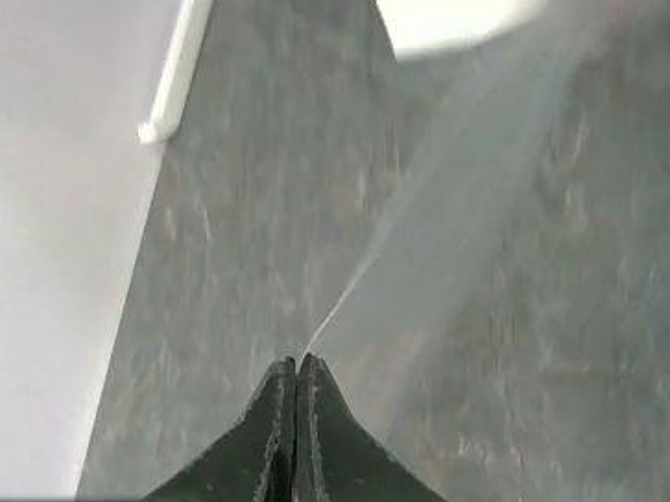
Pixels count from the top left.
how much further is the point at 264,65 than the spot at 480,174 from the cam
Report lengths in metres.
0.204m

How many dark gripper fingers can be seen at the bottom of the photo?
There are two dark gripper fingers.

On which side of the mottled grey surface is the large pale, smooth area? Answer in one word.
Left

Using depth, how far is the point at 264,65 from the spot at 480,174 (metres)?
0.269m

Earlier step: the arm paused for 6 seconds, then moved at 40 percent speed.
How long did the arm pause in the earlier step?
6 seconds

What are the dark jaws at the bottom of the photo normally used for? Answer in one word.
Gripping

